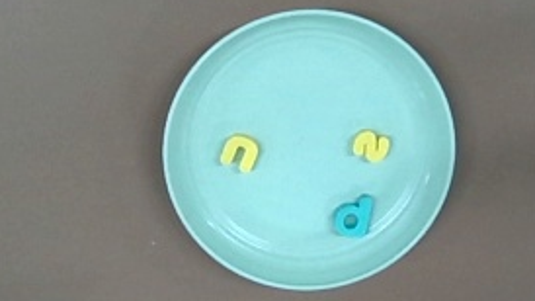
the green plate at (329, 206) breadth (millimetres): 197
